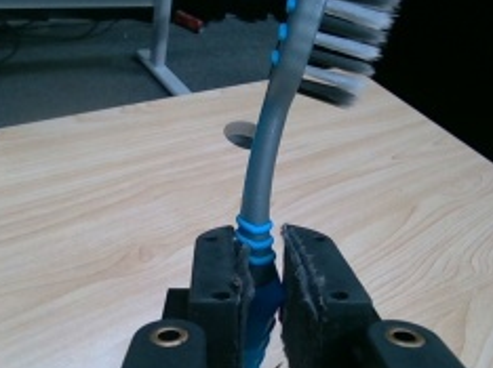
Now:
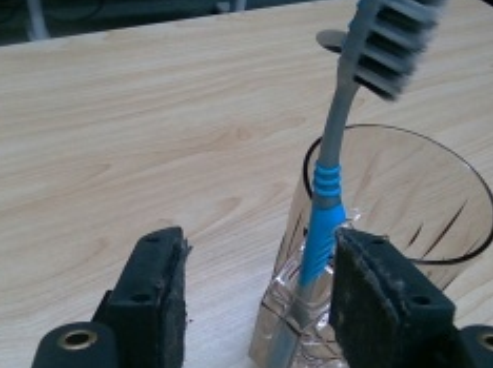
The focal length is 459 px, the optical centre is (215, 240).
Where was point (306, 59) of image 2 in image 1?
[214, 158]
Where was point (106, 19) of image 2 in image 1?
[21, 65]
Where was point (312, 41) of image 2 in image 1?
[220, 135]
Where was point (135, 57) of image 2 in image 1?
[29, 162]
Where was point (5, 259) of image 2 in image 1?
out of view
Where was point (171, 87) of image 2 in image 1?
[68, 198]
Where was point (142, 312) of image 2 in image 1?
on the gripper
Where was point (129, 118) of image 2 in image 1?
[17, 242]
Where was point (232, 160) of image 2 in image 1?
[133, 289]
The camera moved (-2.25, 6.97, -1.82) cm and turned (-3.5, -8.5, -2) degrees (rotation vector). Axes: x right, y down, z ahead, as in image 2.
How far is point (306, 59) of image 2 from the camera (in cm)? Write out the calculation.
Same point in image 1: (214, 158)
Lens distortion: small
With the camera's turn undone = (214, 158) rotated by (3.5, 8.5, 2) degrees = (286, 129)
Shift in y = 129 - 59 = 70 px
Pixels from centre = 129 - 240 = -111 px
Depth = (focal length * move down - pixels from centre * move ahead) / shift = (459 * 6.97 - (-111) * (-1.82)) / 70 = (3199.23 - 202.02) / 70 = 2997.21 / 70 = 42.8 cm
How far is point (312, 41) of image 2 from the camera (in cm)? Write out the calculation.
Same point in image 1: (220, 135)
Lens distortion: small
With the camera's turn undone = (220, 135) rotated by (3.5, 8.5, 2) degrees = (294, 105)
Shift in y = 105 - 41 = 64 px
Pixels from centre = 105 - 240 = -135 px
Depth = (focal length * move down - pixels from centre * move ahead) / shift = (459 * 6.97 - (-135) * (-1.82)) / 64 = (3199.23 - 245.7) / 64 = 2953.53 / 64 = 46.1 cm
